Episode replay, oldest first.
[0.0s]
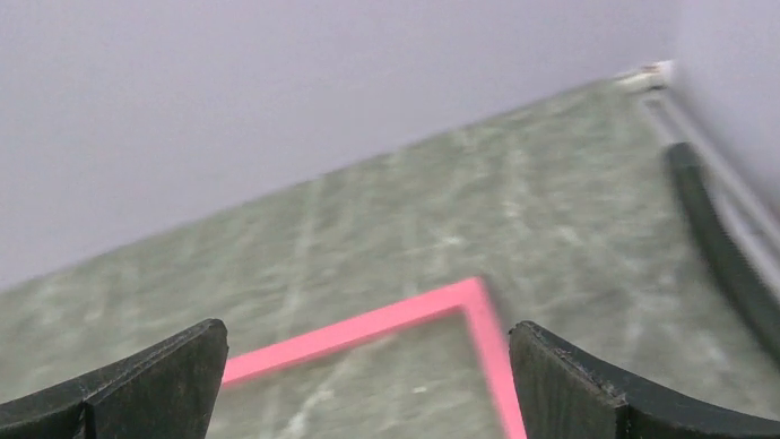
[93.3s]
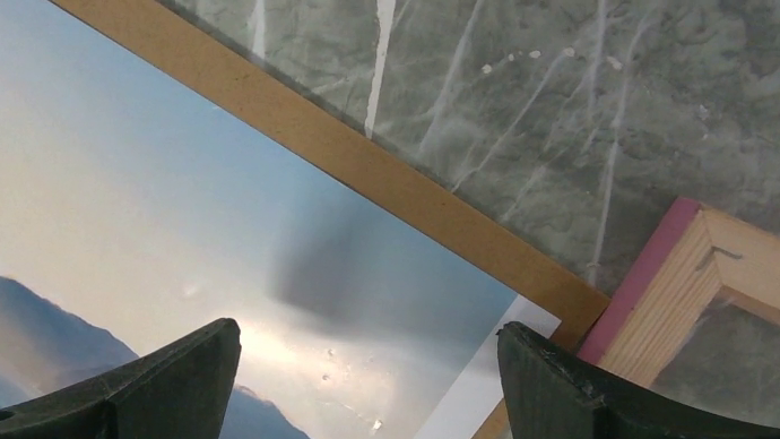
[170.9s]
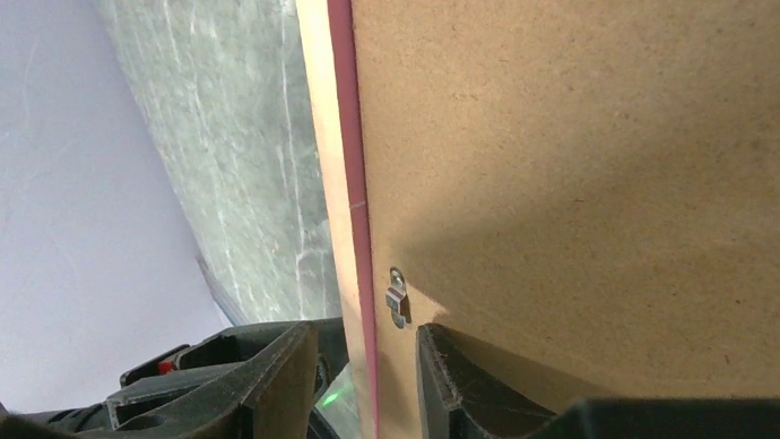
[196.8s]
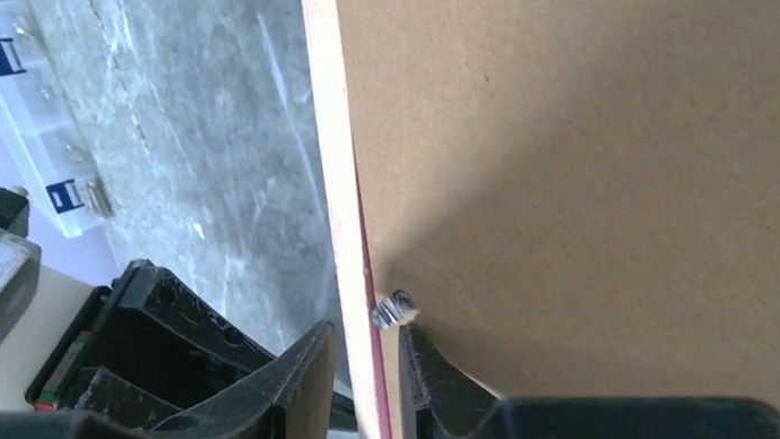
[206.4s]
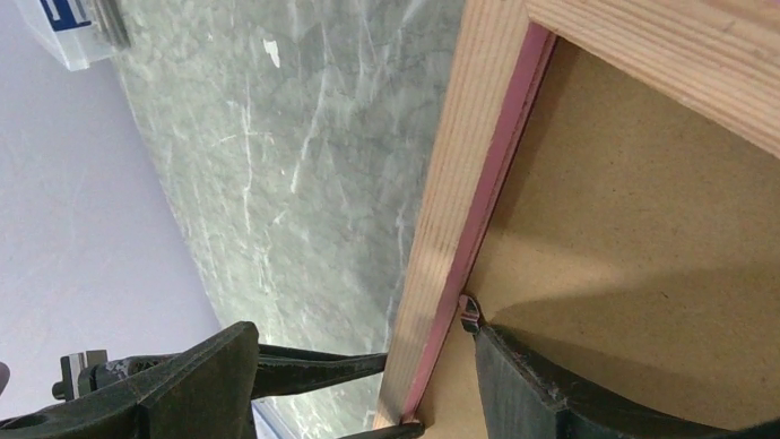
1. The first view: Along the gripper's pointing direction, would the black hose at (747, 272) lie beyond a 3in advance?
yes
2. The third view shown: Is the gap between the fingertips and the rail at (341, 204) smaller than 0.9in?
no
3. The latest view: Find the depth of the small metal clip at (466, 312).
Looks like 5.9in.
